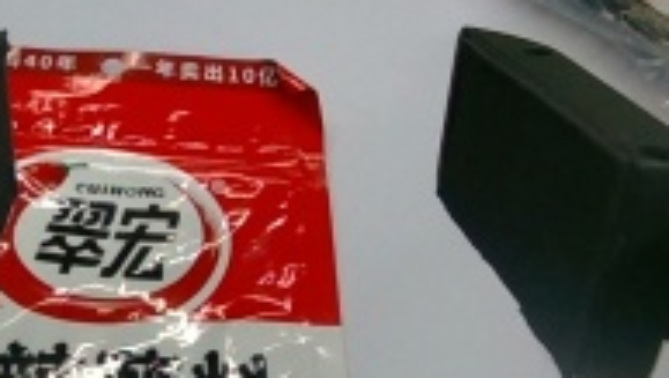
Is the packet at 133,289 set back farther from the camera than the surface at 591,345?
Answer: yep
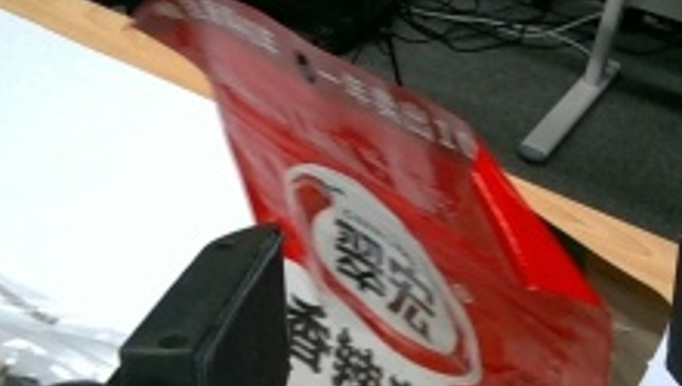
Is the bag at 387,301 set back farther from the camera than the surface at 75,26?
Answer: nope
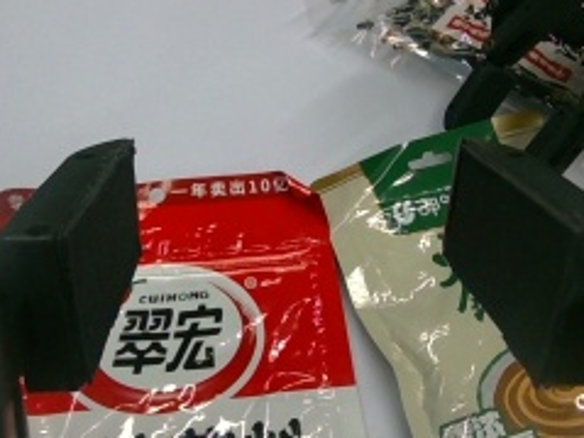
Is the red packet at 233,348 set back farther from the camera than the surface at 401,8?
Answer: nope
